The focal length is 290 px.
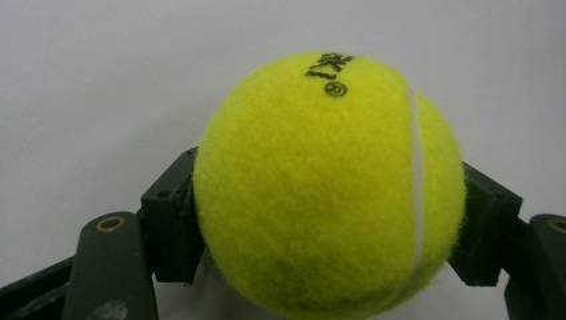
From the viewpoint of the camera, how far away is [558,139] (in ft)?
0.487

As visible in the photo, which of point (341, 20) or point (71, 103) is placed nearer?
point (71, 103)

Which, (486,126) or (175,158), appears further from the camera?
(486,126)

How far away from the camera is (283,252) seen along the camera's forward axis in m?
0.043

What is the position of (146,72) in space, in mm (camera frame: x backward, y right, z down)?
(-124, -59, -38)

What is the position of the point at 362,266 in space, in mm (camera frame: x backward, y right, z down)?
(-42, 12, 15)

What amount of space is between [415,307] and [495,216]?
51 millimetres

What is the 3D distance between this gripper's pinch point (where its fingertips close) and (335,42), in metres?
0.076

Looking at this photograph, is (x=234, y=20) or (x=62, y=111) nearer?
(x=62, y=111)

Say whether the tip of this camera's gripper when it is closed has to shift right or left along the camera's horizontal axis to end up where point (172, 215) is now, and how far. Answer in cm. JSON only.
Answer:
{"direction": "left", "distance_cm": 3.6}

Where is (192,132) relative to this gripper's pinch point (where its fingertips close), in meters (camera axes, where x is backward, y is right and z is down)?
(-0.005, -0.046, -0.013)

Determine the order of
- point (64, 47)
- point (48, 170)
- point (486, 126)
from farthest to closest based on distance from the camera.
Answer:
point (486, 126) > point (64, 47) > point (48, 170)

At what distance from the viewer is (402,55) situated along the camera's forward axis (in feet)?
0.506

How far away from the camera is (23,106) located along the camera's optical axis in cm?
10.9

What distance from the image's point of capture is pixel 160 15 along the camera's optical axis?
13.7 centimetres

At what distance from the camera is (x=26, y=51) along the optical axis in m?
0.118

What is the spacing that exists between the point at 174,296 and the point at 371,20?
164 millimetres

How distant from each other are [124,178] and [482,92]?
176mm

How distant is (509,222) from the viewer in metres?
0.070

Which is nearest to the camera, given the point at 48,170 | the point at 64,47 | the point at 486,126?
the point at 48,170

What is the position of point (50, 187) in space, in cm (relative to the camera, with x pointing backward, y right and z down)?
(-9.9, -8.1, 0.9)

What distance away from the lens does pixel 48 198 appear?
9.8cm

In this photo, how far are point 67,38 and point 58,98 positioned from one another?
0.031m

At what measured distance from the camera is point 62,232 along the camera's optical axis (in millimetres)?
94

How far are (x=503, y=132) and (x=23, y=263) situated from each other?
0.670ft

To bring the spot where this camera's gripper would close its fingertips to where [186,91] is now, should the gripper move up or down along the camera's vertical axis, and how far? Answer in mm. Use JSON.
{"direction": "up", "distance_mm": 31}

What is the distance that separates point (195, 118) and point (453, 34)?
0.156m
